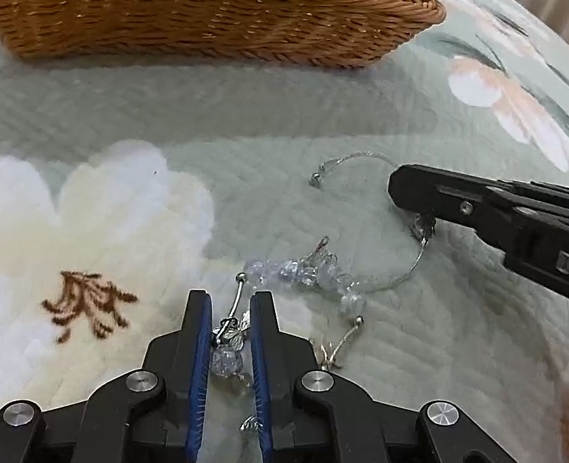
Find the real distance, not the image one, between point 342,182 and point 291,441. Measure in cm. A rough figure will do. Tell me briefly. Answer: Around 13 cm, point to point.
Which of these is closer to the viewer: point 348,421 or point 517,34? Tell me briefly. Answer: It's point 348,421.
Can you tell if point 291,441 is more than 20 cm away from the camera? Reply YES or NO. Answer: NO
Need depth of point 534,420 from the camera. Measure in cm. A rough figure will do. Tell me briefly. Answer: Point 534,420 sits about 14 cm away.
Where along the depth axis is point 342,182, counting from the camera? Measure in cm. A rough figure will do. Tell me briefly. Answer: Roughly 18 cm.
So how far away from us is point 34,372 in this picture? Measure in cm. A rough figure will do. Tell me briefly. Answer: I'd estimate 9 cm.
Depth of point 44,259 from the viewer? Measure in cm. A rough figure will do. Tell me briefly. Answer: Point 44,259 sits about 11 cm away.
